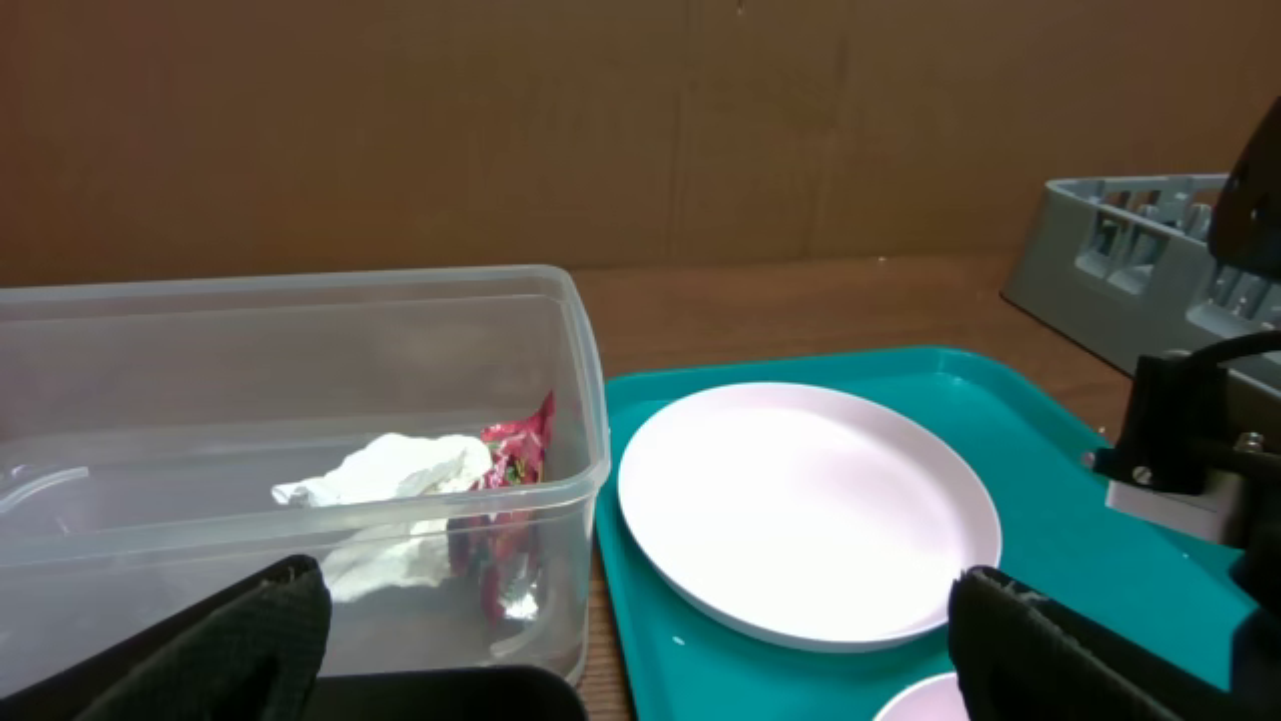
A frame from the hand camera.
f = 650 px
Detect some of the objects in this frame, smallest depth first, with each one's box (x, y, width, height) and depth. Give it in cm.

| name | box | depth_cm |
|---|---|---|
| red candy wrapper | [448, 393, 106, 232] | 21.1 |
| teal tray | [596, 348, 653, 373] | 30.2 |
| crumpled white tissue | [272, 435, 220, 168] | 30.2 |
| white plate | [618, 383, 383, 270] | 33.4 |
| clear plastic container | [0, 266, 608, 429] | 35.9 |
| gray plastic crate | [1003, 174, 278, 213] | 48.3 |

